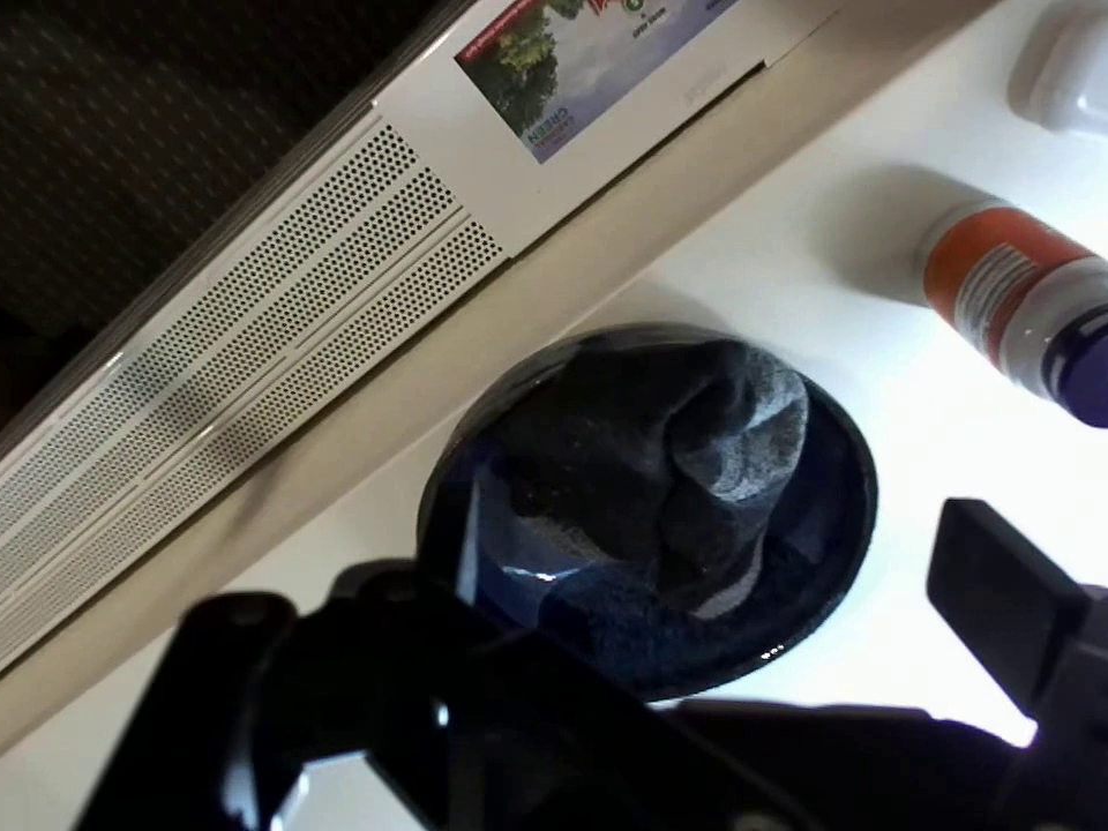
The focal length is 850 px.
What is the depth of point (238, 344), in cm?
54.7
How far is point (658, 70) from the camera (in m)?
0.465
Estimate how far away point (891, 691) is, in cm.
47.8
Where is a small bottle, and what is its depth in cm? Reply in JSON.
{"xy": [1063, 321], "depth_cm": 26.3}
